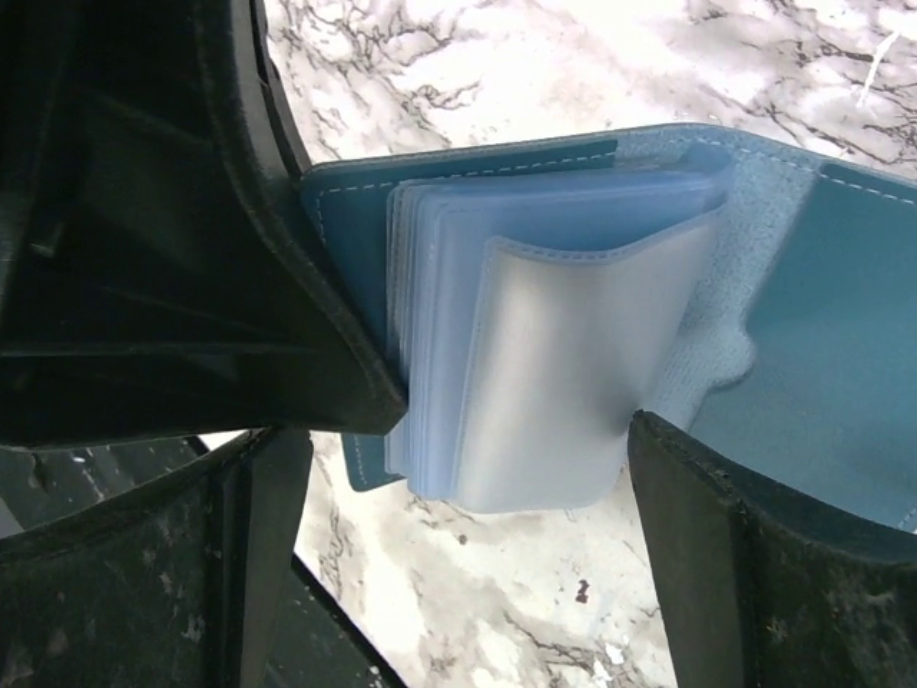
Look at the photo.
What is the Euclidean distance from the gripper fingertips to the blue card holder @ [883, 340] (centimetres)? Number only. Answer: 9.2
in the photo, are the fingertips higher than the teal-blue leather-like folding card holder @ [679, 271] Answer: no
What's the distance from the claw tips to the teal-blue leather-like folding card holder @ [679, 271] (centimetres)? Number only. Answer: 6.1
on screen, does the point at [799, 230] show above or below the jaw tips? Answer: above
